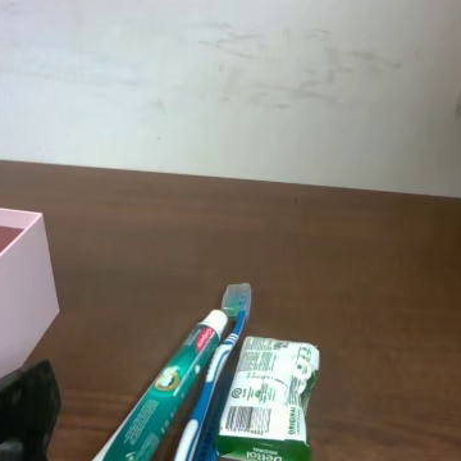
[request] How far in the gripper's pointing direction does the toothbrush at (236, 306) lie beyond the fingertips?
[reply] 0.222 metres
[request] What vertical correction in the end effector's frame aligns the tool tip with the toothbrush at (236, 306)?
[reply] 0.135 metres down
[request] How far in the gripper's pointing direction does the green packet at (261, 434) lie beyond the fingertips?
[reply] 0.091 metres
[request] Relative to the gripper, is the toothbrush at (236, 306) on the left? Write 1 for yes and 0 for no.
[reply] 1
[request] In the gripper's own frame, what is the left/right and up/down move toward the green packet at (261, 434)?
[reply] 0.003 metres right, 0.130 metres down
